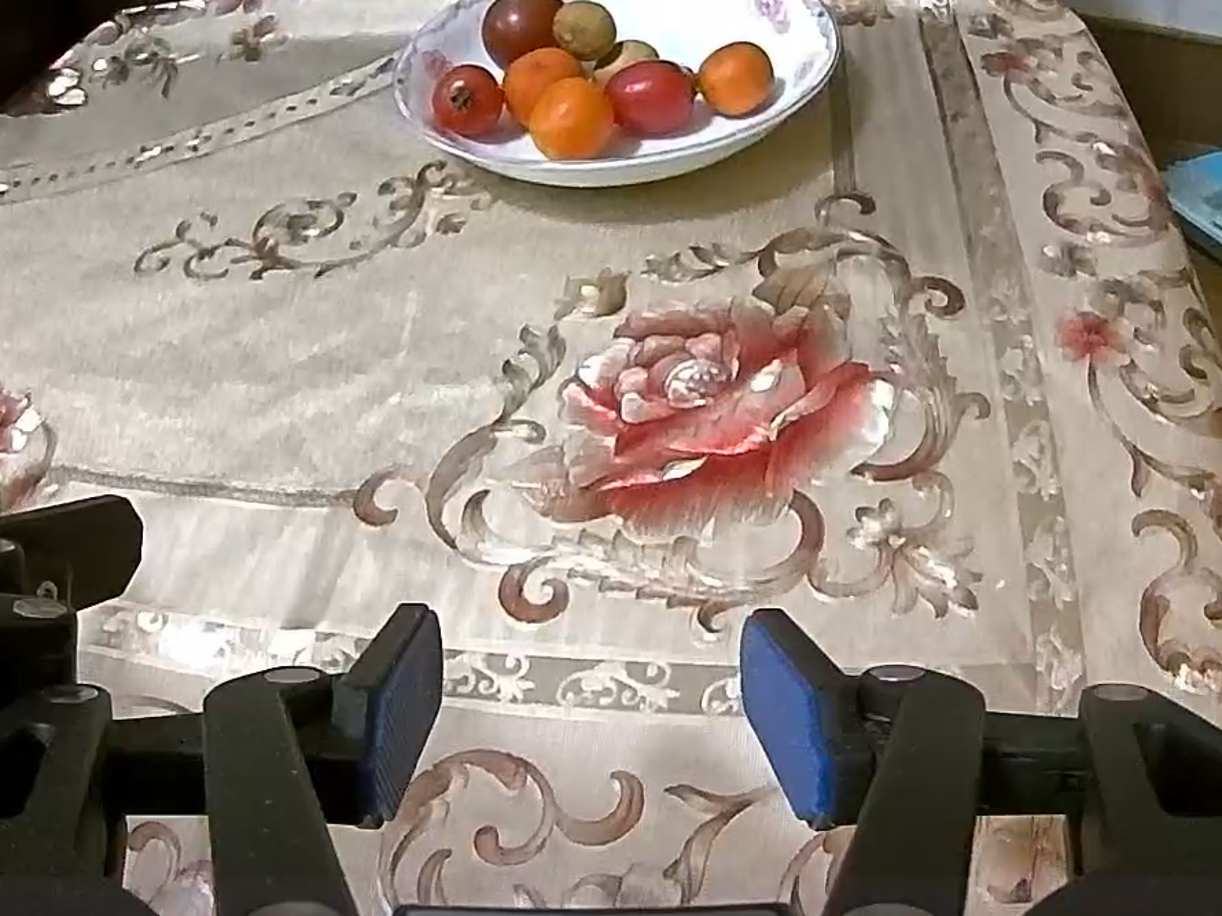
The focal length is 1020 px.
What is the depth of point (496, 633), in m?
0.253
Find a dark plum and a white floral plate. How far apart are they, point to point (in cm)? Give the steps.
Dark plum: at (522, 26), depth ~ 40.1 cm
White floral plate: at (801, 33), depth ~ 39.8 cm
Offset across the image ~ 11.5 cm
Depth offset = 40.1 - 39.8 = 0.3 cm
Total distance = sqrt(offset across the image**2 + depth offset**2) = sqrt(11.5**2 + 0.3**2) = 11.5 cm
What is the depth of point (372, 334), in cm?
33.9
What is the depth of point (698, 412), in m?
0.298
